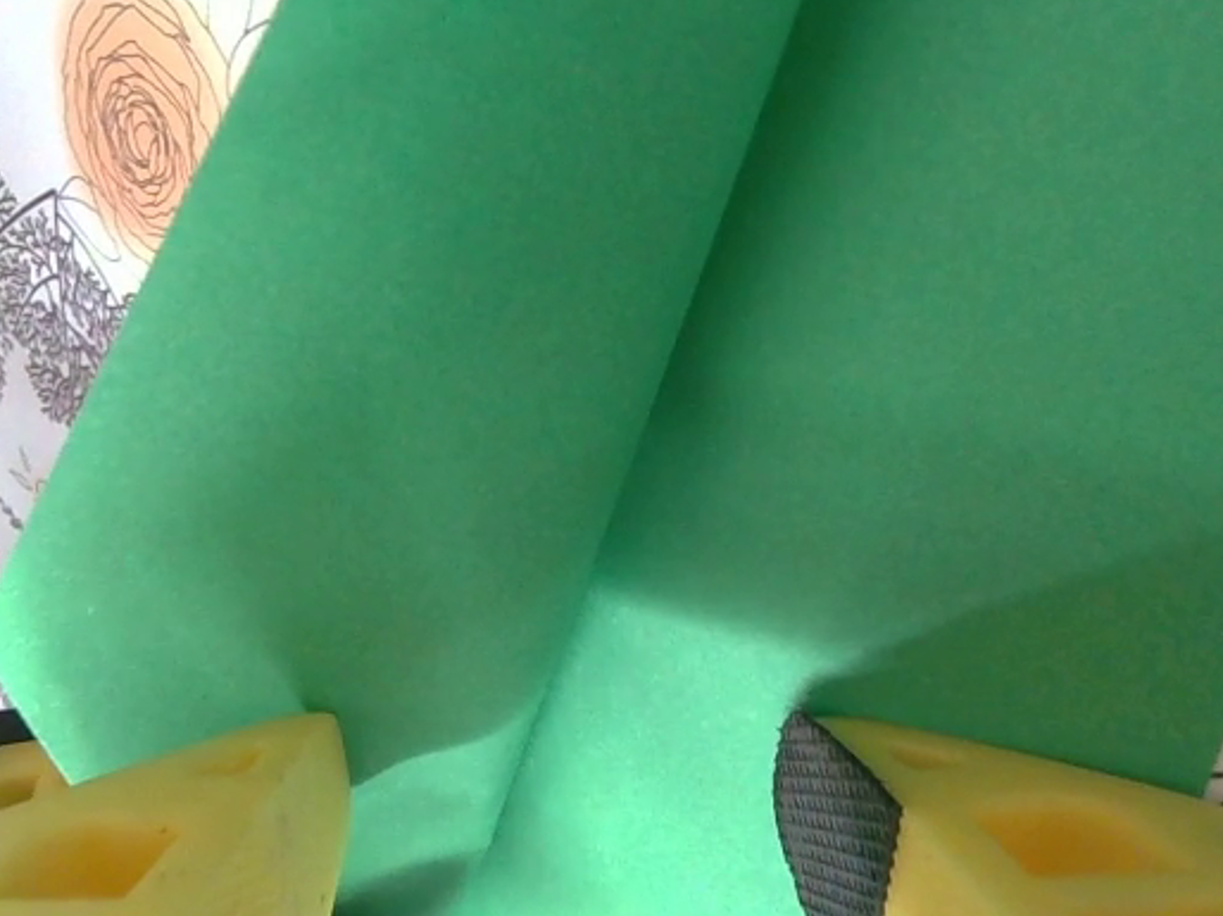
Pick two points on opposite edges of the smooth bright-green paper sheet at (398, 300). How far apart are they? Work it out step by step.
Real size ≈ 4.0 cm
Edge pixels: (180, 218), (652, 396)
Apparent size = sqrt((652 - 180)^2 + (396 - 218)^2) = 504 px
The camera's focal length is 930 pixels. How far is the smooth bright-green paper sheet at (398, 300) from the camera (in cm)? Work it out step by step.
Distance = focal length * real size / apparent size = 930 * 4.0 / 504 = 7.4 cm
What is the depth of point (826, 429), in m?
0.077
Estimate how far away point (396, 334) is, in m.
0.072
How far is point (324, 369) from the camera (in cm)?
7.3
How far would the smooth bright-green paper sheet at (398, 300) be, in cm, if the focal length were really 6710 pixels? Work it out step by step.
Distance = focal length * real size / apparent size = 6710 * 4.0 / 504 = 53.3 cm
